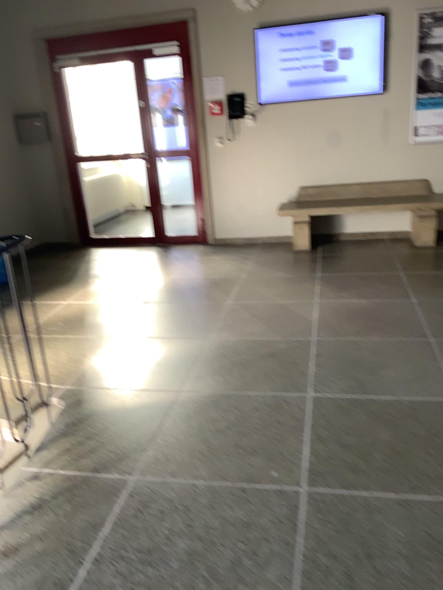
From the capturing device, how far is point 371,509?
1734 millimetres

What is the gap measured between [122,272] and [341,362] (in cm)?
277

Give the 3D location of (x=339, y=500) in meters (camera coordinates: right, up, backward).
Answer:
(0.43, -0.76, -1.79)

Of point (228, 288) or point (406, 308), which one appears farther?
point (228, 288)

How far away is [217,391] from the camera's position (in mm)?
2621

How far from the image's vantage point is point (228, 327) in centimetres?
341

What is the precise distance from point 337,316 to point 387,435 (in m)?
1.37

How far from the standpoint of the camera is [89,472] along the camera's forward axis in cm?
207

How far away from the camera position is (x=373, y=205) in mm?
4918

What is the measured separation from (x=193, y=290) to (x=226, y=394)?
1.73 meters

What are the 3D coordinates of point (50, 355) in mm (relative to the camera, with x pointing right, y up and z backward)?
(-1121, -403, -3199)

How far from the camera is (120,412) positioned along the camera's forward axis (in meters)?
2.49

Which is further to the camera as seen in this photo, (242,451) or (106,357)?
(106,357)

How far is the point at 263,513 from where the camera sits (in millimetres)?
1763

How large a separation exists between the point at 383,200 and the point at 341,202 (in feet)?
1.32

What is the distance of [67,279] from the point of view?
481cm

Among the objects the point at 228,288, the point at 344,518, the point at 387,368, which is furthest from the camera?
the point at 228,288

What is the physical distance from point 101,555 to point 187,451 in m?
0.59

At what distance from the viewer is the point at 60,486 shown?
2.00 m

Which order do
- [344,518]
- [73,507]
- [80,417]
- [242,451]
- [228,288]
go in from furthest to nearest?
[228,288] → [80,417] → [242,451] → [73,507] → [344,518]

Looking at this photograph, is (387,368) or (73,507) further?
(387,368)

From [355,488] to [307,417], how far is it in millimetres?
506

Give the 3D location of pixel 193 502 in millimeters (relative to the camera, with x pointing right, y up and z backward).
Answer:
(-108, -792, -1852)
